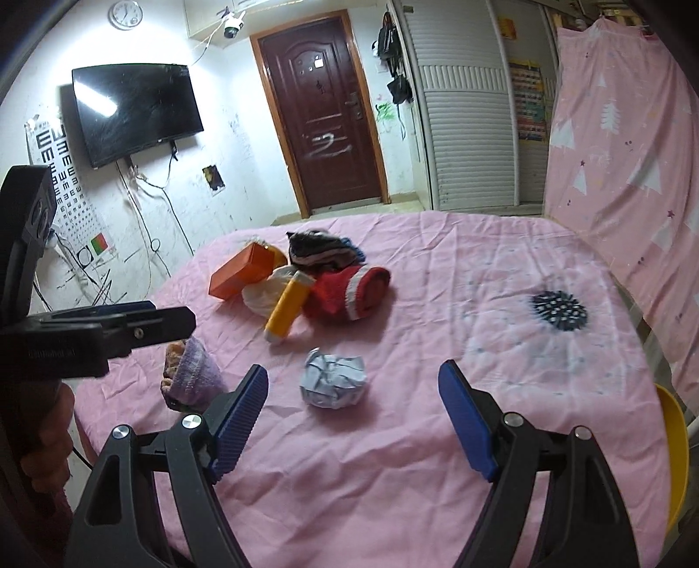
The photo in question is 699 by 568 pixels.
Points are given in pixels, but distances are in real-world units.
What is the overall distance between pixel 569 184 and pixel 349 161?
189.9cm

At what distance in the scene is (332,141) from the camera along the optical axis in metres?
2.19

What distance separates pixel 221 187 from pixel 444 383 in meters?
2.05

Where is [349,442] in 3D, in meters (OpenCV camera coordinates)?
(-0.001, 0.074, 0.125)

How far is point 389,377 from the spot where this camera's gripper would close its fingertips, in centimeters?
3.9

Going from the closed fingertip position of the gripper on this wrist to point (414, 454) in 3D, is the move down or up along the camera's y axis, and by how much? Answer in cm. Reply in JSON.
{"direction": "down", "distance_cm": 4.0}

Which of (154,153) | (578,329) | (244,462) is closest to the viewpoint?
(244,462)

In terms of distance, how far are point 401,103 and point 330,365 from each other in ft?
7.31

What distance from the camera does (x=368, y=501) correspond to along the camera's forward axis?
100 mm

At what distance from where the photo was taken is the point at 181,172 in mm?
1243

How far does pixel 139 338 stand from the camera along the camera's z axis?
0.321ft

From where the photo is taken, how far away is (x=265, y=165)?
2.29 m

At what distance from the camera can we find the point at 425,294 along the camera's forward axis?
8.38 inches

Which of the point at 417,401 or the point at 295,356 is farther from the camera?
the point at 295,356

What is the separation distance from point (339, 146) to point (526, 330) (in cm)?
252.5

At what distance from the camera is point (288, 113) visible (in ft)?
6.59

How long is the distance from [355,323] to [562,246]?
0.23 m

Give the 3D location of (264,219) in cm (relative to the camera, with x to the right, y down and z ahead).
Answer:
(-82.9, -75.6, 240.8)

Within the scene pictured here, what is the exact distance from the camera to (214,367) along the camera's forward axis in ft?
0.55

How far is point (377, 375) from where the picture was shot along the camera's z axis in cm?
16.2

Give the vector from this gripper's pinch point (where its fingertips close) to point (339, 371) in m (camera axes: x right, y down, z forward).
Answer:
(-0.008, 0.003, 0.013)

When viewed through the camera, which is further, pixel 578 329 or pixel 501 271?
pixel 501 271

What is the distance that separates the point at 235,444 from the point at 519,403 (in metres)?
0.13

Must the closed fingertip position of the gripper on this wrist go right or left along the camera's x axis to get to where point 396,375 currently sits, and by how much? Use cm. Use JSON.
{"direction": "right", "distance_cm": 2.7}

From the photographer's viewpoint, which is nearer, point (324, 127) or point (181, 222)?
point (181, 222)

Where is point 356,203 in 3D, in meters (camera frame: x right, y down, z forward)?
(0.050, -0.947, 2.577)

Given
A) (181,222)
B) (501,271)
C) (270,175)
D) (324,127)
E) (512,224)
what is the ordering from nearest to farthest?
(501,271), (512,224), (181,222), (324,127), (270,175)
